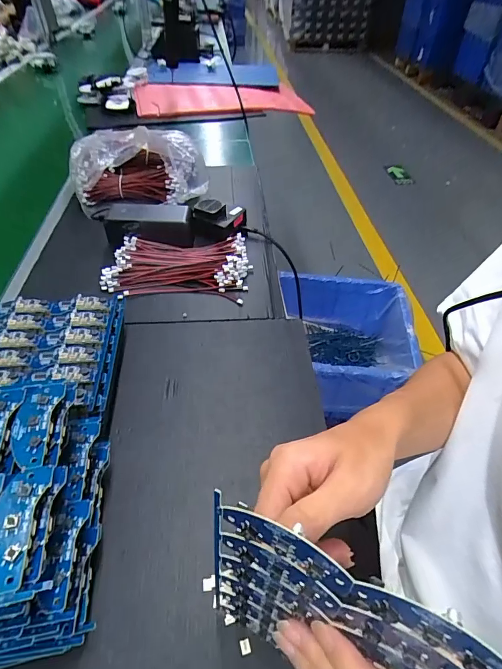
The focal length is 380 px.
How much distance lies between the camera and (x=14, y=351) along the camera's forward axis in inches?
15.05

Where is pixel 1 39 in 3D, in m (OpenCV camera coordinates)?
(-1.004, -1.185, 1.537)

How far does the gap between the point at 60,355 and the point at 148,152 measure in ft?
1.512

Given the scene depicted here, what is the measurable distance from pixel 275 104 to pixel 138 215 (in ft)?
2.581

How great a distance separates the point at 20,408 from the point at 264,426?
0.740 ft

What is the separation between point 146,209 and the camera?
0.587m

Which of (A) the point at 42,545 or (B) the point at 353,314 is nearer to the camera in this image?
(A) the point at 42,545

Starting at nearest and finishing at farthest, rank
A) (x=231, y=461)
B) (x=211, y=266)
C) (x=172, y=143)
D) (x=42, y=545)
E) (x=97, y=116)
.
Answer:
(x=42, y=545) < (x=231, y=461) < (x=211, y=266) < (x=172, y=143) < (x=97, y=116)

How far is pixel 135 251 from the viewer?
21.77 inches

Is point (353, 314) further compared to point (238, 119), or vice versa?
point (353, 314)

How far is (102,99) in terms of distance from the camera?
3.460 feet

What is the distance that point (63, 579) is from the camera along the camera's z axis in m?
0.232

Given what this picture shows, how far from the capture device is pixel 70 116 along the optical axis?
145.5cm

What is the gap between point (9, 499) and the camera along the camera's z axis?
21.1cm

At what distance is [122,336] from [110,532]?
227mm

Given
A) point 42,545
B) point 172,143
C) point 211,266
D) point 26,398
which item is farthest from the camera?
point 172,143

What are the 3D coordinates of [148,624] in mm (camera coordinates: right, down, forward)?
(-75, 212, 280)

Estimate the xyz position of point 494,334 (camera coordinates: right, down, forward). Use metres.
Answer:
(0.198, 0.000, 0.311)

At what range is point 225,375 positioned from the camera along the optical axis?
44.7 centimetres

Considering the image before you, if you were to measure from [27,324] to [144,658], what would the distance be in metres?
0.323

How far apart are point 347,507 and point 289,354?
10.64 inches

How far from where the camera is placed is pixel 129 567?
0.304m
